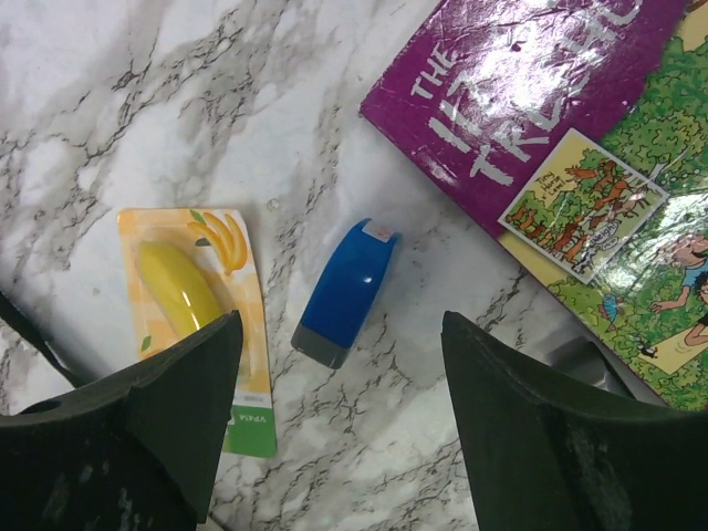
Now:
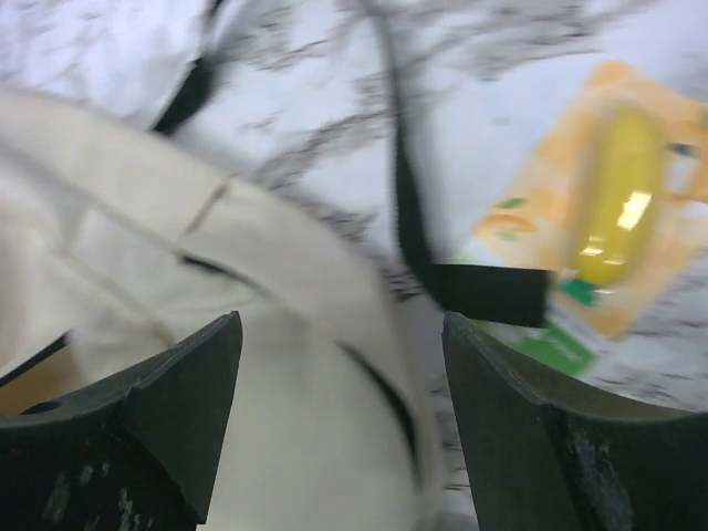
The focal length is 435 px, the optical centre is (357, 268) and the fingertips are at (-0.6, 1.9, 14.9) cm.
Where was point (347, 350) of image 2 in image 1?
out of view
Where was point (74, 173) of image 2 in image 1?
out of view
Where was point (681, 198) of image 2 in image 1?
[228, 272]
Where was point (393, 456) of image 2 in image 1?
out of view
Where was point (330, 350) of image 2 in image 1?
out of view
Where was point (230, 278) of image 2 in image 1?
out of view
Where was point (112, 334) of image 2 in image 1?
out of view
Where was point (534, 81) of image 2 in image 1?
[92, 251]
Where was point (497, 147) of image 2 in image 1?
[108, 311]
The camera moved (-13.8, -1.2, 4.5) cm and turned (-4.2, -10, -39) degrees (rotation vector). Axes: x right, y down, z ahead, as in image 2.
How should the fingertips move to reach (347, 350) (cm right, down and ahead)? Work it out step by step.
Match in image 1: out of view, so can't triangulate
Depth ≈ 19.9 cm
Right of the camera = (x − centre x) × depth ÷ focal length = (347 − 357) × 19.9 ÷ 435 = -0.5 cm
Down from the camera = (y − centre y) × depth ÷ focal length = (350 − 268) × 19.9 ÷ 435 = 3.8 cm
Offset = (right, down, depth) − fingertips = (-0.5, 3.8, 19.9) − (-0.6, 1.9, 14.9) = (0.1, 1.9, 5.0) cm
Is that point where the fingertips would close? no
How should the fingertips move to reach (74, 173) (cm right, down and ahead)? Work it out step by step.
Match in image 1: out of view, so can't triangulate
Depth ≈ 24.3 cm
Right of the camera ≈ -16.0 cm
Down from the camera ≈ -5.4 cm
Offset = (right, down, depth) − fingertips = (-16.0, -5.4, 24.3) − (-0.6, 1.9, 14.9) = (-15.4, -7.3, 9.4) cm
Is that point where the fingertips would close? no
